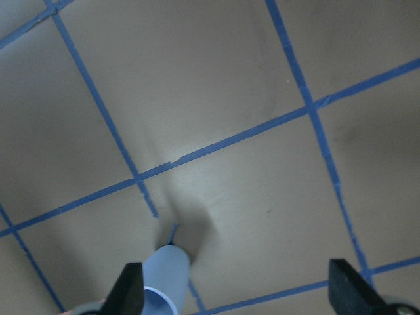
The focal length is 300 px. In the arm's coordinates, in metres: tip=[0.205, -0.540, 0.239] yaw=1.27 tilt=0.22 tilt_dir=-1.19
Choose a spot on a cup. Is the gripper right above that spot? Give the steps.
Cup: at (164, 275)
Spot straight below the gripper: (253, 160)
Gap right in the image ~ -0.101 m
Gap up in the image ~ -0.129 m
Image right, in the arm's axes = (cos(yaw), sin(yaw)) = (cos(1.27), sin(1.27)) = (0.296, 0.955)
Image up, in the arm's axes = (-sin(yaw), cos(yaw)) = (-0.955, 0.296)
Move = gap right * image right + gap up * image up = -0.101 * (0.296, 0.955) + (-0.129) * (-0.955, 0.296) = (0.093, -0.135) m
New position = tip + move = (0.205, -0.540) + (0.093, -0.135) = (0.298, -0.675) m
Length of the move = sqrt(0.093**2 + (-0.135)**2) = 0.164 m
Lined up (within 0.02 m)? 0.164 >= 0.02, so no
